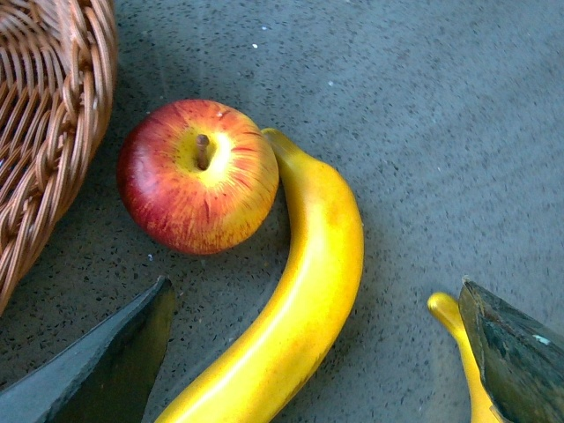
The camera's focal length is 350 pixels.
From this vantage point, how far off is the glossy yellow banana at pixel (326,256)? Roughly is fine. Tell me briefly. Somewhere near 174 millimeters.
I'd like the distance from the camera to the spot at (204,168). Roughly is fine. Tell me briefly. About 153 millimeters.
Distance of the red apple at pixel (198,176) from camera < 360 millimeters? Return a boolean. True
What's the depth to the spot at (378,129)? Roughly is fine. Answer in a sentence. It's about 235 millimeters away.
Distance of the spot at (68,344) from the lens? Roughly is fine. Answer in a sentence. Its depth is about 177 millimeters.
